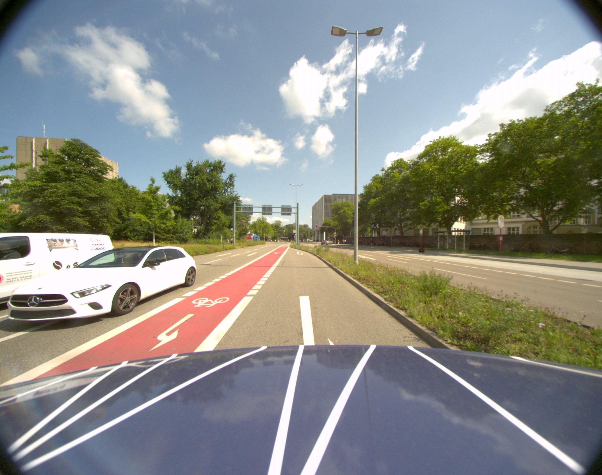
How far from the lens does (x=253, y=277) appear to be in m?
9.61

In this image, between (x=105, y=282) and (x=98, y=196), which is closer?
(x=105, y=282)

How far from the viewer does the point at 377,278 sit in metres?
6.68

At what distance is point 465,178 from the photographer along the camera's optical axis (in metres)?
25.9

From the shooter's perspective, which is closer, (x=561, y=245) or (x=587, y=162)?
(x=587, y=162)

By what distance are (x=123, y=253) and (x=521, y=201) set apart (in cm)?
3966

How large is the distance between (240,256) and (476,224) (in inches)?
2446

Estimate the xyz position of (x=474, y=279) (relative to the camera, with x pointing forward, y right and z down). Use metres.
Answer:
(9.02, 7.33, 1.68)

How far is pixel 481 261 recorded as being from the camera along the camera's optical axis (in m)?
16.7

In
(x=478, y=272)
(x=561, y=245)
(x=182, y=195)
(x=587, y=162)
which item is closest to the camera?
(x=478, y=272)

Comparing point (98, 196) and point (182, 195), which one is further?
point (182, 195)

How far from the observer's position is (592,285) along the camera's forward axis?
27.4 ft

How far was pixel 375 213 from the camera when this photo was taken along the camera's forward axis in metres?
49.7

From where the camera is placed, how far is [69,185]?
19723 millimetres

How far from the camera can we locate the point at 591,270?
35.8 feet

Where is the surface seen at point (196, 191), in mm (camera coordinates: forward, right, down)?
(42663, -21419, -9836)

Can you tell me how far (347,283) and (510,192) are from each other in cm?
2727

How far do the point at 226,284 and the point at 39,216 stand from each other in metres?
23.9

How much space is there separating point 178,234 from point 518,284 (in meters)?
39.4

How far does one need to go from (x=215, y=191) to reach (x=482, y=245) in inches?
1823

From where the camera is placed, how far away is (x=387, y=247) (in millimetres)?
40774

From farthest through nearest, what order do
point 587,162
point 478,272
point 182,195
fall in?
point 182,195 → point 587,162 → point 478,272

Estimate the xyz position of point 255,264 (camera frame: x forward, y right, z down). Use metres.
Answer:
(14.37, -3.15, 1.68)
